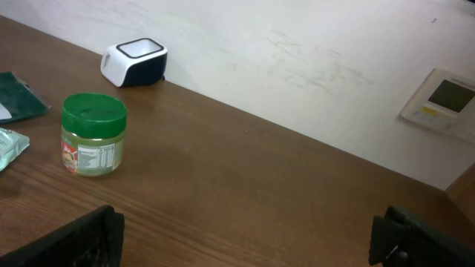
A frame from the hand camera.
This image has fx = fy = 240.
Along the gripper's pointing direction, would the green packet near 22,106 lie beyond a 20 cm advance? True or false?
true
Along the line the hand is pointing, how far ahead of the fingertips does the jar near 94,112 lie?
about 17.9 cm
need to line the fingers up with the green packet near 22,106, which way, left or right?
left
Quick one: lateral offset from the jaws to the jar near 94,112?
15.8 cm left
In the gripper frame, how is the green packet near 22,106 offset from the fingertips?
31.1 cm left / 3.8 cm down / 25.7 cm forward
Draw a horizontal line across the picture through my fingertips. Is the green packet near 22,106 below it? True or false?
false
